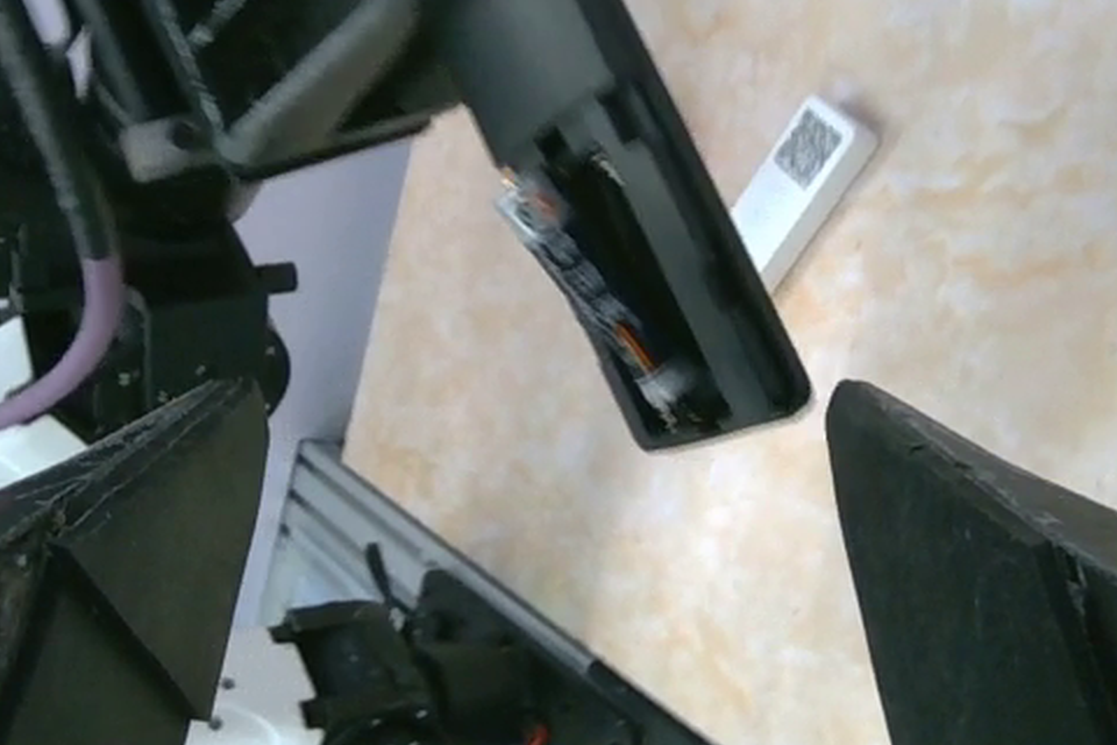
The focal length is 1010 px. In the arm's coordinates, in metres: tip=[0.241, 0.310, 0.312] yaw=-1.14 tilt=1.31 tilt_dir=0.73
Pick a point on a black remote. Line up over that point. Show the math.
Black remote: pixel (636, 280)
Going straight down, the gripper lands at: (646, 415)
Offset right in the picture ≈ 0.008 m
Offset up in the picture ≈ 0.019 m
Picture right, in the arm's axes = (cos(yaw), sin(yaw)) = (cos(-1.14), sin(-1.14)) = (0.418, -0.909)
Picture up, in the arm's axes = (-sin(yaw), cos(yaw)) = (0.909, 0.418)
Move = offset right × picture right + offset up × picture up = 0.008 × (0.418, -0.909) + 0.019 × (0.909, 0.418) = (0.021, 0.001) m
New position = tip + move = (0.241, 0.310) + (0.021, 0.001) = (0.262, 0.311) m
Length of the move = √(0.021² + 0.001²) = 0.021 m
Lined up to begin with (within 0.02 m)? 0.021 ≥ 0.02, so no
